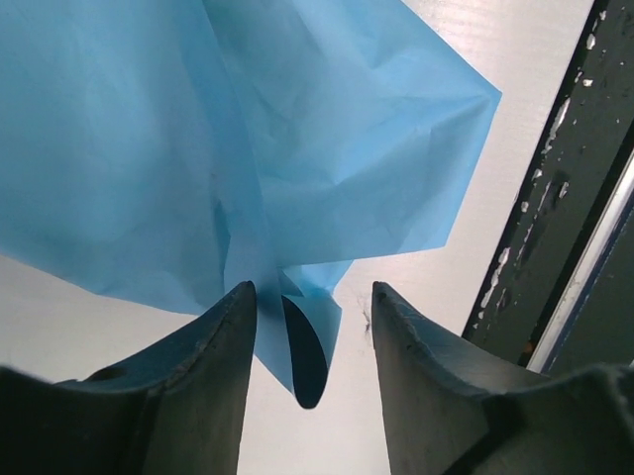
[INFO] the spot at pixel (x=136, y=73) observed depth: 175 mm
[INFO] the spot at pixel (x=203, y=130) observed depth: 178 mm
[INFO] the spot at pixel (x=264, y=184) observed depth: 185 mm
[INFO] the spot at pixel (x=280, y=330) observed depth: 164 mm
